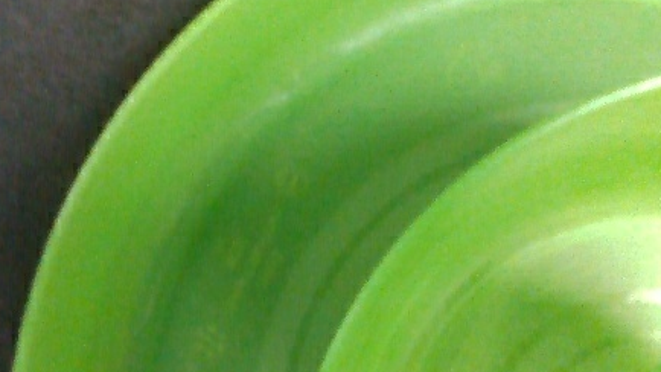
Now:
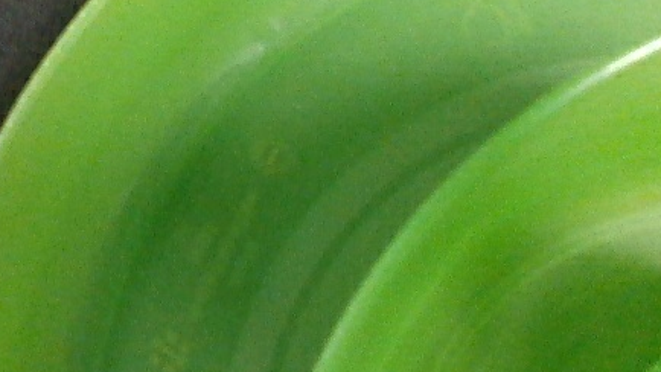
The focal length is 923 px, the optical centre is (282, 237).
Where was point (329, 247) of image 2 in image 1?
[339, 255]
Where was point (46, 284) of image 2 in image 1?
[114, 285]
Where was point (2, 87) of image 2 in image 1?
[74, 124]
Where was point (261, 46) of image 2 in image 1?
[284, 93]
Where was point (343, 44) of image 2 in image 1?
[351, 91]
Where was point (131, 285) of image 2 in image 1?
[180, 285]
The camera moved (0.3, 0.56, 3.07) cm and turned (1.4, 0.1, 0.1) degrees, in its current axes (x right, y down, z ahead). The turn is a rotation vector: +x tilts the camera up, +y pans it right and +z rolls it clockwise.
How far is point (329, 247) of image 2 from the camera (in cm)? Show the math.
In image 1: (339, 255)
Lens distortion: small
Corrected for the turn = (339, 255) rotated by (-1.4, -0.1, -0.1) degrees = (337, 277)
Disparity in y = 277 - 247 = 30 px
Pixels from centre = 277 - 237 = 40 px
Depth = (focal length · move down - pixels from centre · move ahead) / disparity = (923 · 0.56 - 40 · 3.07) / 30 = (516.88 - 122.8) / 30 = 394.08 / 30 = 13.1 cm
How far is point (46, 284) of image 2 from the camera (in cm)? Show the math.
In image 1: (114, 285)
Lens distortion: small
Corrected for the turn = (114, 285) rotated by (-1.4, -0.1, -0.1) degrees = (112, 308)
Disparity in x = 112 - 46 = 66 px
Pixels from centre = 112 - 282 = -170 px
Depth = (focal length · move right - pixels from centre · move ahead) / disparity = (923 · 0.3 - (-170) · 3.07) / 66 = (276.9 - (-521.9)) / 66 = 798.8 / 66 = 12.1 cm
